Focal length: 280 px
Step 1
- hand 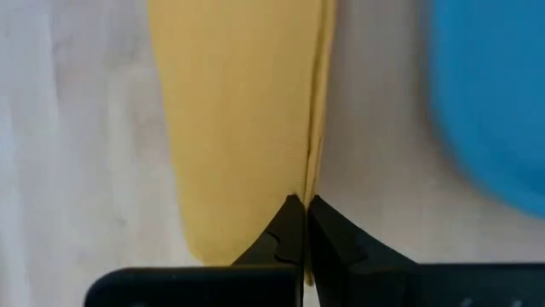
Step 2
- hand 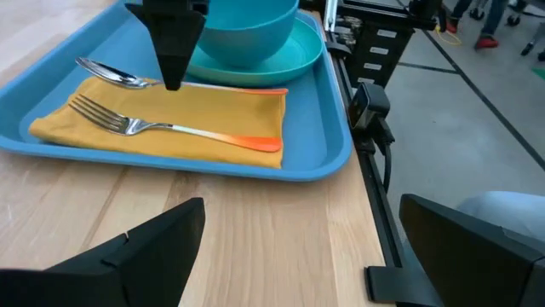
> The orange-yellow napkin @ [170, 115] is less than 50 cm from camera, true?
Yes
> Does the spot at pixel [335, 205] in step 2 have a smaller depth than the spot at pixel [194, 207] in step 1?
No
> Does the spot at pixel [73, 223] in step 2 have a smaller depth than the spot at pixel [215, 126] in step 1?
No
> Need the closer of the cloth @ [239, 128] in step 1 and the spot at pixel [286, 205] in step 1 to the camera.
The spot at pixel [286, 205] in step 1
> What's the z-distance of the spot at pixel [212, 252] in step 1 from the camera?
17.9 cm
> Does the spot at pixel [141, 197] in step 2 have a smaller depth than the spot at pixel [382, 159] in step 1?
No
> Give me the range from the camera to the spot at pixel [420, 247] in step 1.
14.6 cm
